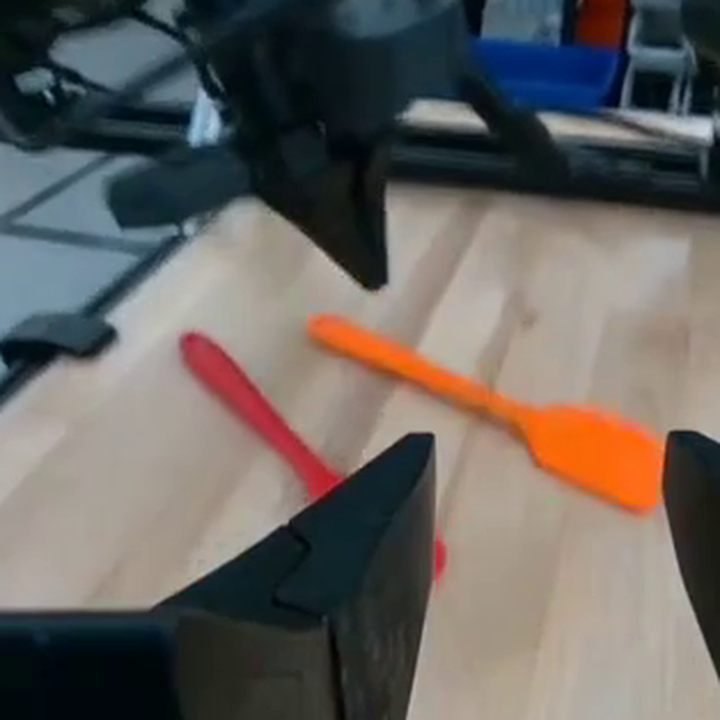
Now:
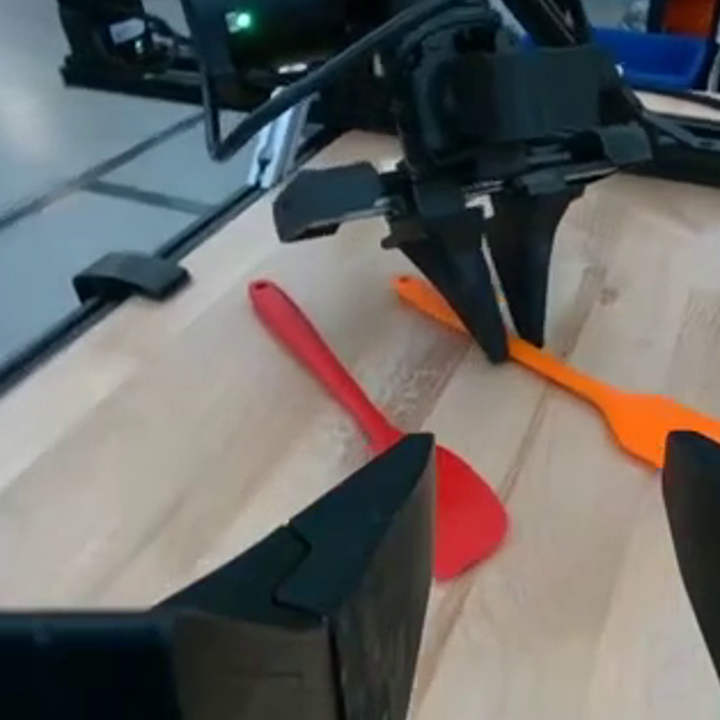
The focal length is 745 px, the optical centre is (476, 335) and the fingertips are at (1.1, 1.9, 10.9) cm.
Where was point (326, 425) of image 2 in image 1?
[263, 471]
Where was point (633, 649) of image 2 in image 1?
[568, 670]
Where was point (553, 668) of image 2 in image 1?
[495, 692]
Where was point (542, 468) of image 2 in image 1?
[473, 497]
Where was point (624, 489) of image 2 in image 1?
[551, 513]
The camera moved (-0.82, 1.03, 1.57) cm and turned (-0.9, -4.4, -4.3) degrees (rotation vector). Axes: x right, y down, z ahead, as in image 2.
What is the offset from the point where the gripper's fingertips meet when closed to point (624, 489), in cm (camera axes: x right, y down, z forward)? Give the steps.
Match in image 1: (551, 513)
Lens distortion: small
Without the rotation = (551, 513) rotated by (0.9, 4.4, 4.3) degrees = (596, 510)
Shift in x = 596 - 624 = -28 px
Pixels from centre = 596 - 476 = 120 px
Depth = (focal length * move right - pixels from centre * move ahead) / shift = (745 * (-0.82) - 120 * 1.57) / (-28) = (-610.9 - 188.4) / (-28) = -799.3 / (-28) = 28.5 cm
Right of the camera = (x - centre x) * depth / focal length = (624 - 476) * 28.5 / 745 = 5.7 cm
Down from the camera = (y - centre y) * depth / focal length = (489 - 335) * 28.5 / 745 = 5.9 cm
Offset = (right, down, depth) - fingertips = (5.7, 5.9, 28.5) - (1.1, 1.9, 10.9) = (4.6, 4.0, 17.6) cm
Is that point where the fingertips would close? no
